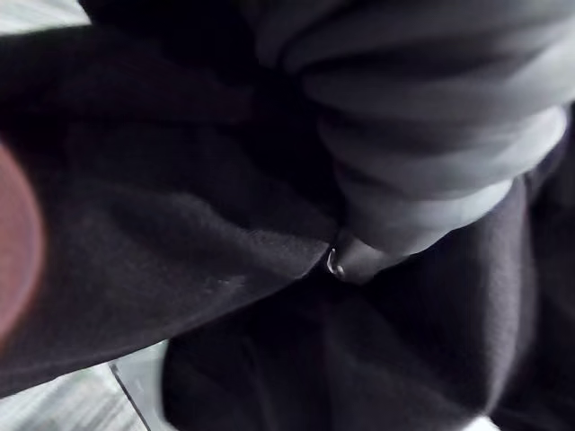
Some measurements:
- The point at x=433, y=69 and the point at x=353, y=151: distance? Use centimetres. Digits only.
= 2.9
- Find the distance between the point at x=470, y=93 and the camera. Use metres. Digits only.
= 0.066
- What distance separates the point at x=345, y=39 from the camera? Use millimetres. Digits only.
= 49
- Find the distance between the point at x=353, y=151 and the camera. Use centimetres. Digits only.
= 6.6
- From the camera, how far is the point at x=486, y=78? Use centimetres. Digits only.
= 6.5
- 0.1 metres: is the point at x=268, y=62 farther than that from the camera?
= no
